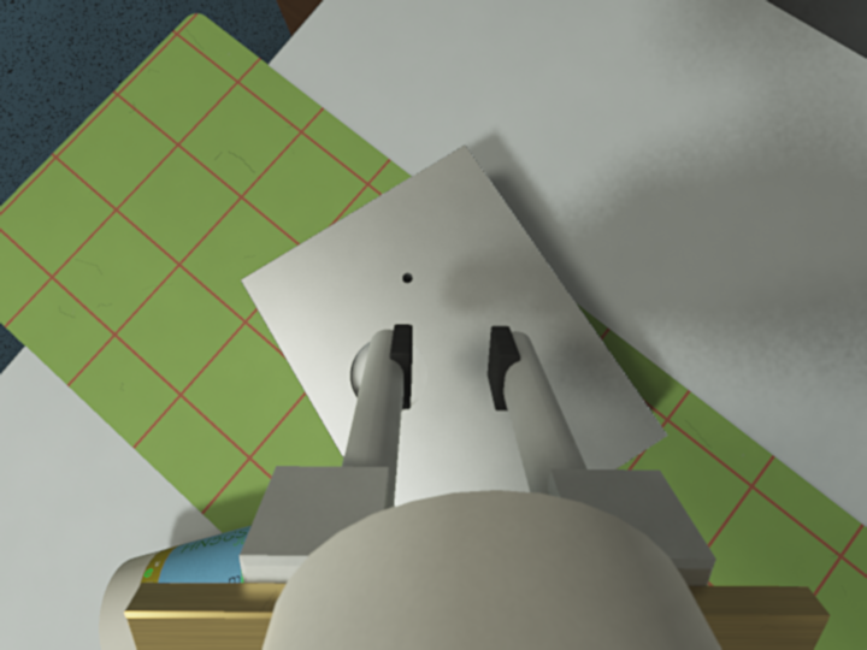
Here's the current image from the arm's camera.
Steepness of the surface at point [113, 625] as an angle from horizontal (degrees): 11 deg
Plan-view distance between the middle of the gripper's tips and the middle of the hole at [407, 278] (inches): 1.7 inches
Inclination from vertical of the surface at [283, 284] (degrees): 90 deg
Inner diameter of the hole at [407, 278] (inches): 0.2 inches
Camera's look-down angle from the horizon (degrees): 81 deg
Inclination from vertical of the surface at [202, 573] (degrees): 55 deg
